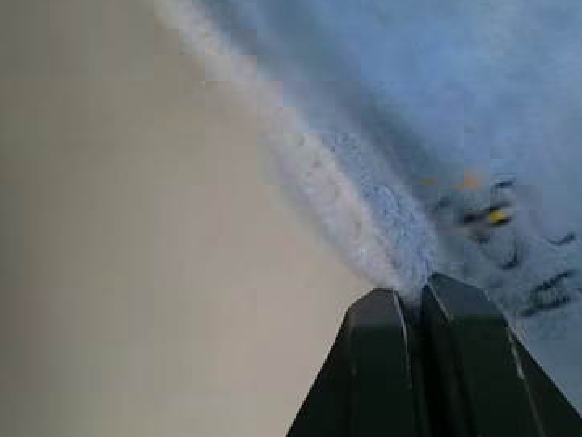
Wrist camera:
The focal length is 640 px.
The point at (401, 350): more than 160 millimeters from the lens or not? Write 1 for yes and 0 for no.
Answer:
0
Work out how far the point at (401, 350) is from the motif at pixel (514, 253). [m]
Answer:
0.111 meters
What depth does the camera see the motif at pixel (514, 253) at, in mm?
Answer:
173 millimeters
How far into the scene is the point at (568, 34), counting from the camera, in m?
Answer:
0.206 meters
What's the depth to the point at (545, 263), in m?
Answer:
0.173 meters
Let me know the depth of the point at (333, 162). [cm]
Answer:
10.6 centimeters
